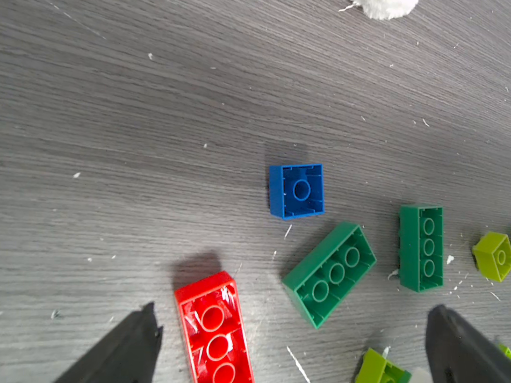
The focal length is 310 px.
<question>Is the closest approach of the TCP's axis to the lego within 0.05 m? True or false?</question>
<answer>false</answer>
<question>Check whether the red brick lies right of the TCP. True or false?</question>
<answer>false</answer>
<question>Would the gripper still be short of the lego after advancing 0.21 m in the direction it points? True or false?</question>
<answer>false</answer>
